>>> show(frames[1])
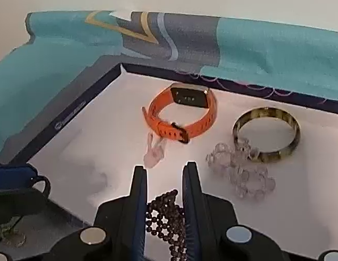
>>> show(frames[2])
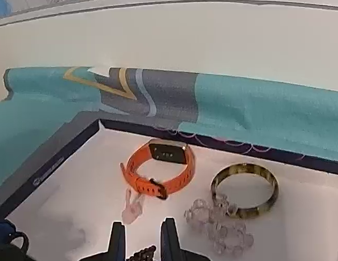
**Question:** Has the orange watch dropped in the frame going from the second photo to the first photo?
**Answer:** no

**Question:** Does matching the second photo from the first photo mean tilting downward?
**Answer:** no

